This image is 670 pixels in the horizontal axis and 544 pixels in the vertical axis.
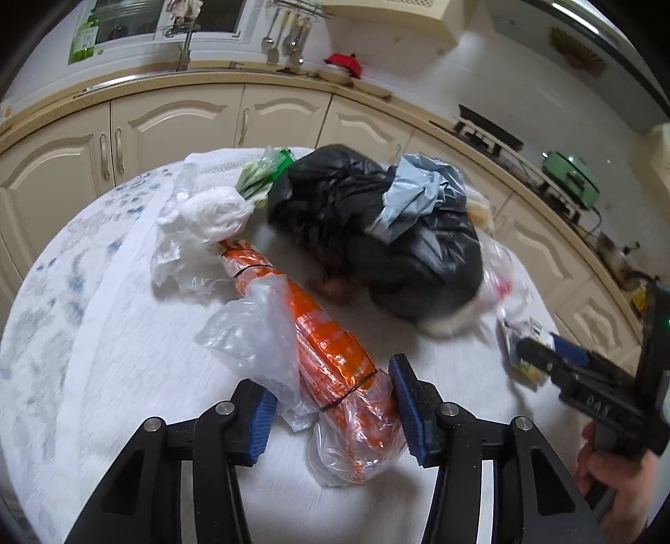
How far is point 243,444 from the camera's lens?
0.206 ft

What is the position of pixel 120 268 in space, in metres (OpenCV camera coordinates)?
(-0.183, -0.019, 0.172)

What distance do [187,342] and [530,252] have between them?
911 millimetres

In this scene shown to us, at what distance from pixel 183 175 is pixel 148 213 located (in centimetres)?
7.8

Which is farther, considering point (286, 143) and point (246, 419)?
point (286, 143)

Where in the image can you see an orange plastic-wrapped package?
(330,356)

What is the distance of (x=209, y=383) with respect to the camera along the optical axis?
150 millimetres

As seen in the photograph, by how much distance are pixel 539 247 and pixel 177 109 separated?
1.206 m

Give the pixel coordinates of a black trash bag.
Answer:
[377,234]

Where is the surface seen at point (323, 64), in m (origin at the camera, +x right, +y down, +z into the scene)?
(-0.063, -1.401, 1.183)

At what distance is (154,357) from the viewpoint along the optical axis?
0.472 ft

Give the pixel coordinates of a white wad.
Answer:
(209,213)

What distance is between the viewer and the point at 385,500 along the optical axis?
129mm

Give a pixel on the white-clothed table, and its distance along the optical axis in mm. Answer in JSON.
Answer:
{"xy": [125, 356], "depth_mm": 134}

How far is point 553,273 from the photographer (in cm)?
63.3

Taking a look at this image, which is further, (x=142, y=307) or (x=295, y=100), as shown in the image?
(x=295, y=100)

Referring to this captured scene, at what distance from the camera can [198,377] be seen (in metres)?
0.149

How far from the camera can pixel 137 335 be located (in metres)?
0.147

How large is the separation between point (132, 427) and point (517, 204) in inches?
37.22

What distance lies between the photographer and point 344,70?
1155mm
